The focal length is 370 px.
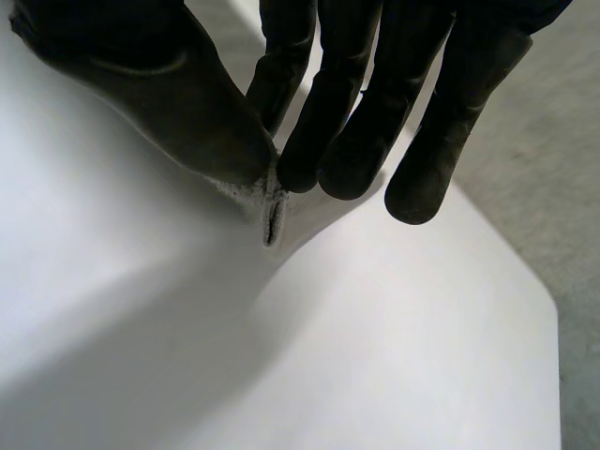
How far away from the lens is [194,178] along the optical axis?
29.4 cm

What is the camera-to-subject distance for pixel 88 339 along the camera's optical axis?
0.19m

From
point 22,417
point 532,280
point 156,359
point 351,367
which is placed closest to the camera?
point 22,417

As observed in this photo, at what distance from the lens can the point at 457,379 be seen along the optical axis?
33.8 centimetres

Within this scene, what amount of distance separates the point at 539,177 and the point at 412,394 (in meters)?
0.48

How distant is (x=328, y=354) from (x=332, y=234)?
0.12m

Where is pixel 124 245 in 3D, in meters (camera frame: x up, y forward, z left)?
(-0.014, 0.228, 0.107)

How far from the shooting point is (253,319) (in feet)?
0.81

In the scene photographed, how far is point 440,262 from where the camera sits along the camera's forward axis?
0.45m

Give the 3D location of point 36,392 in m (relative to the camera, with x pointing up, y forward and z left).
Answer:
(-0.078, 0.167, 0.119)

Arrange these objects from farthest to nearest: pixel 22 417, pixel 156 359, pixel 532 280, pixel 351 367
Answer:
pixel 532 280
pixel 351 367
pixel 156 359
pixel 22 417

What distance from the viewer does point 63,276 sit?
19.9 centimetres

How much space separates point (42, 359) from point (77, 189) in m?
0.10

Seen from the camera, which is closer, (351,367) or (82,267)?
(82,267)

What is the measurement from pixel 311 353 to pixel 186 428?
0.10 m

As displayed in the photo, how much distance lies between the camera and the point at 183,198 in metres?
0.28

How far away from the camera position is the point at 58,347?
181 mm

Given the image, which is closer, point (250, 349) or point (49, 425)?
point (49, 425)

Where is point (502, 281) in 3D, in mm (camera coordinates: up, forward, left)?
(-87, 534, -299)

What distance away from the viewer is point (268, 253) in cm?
29.1

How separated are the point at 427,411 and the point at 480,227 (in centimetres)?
41.0

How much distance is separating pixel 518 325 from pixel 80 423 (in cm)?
50.8

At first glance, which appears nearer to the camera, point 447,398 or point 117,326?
point 117,326
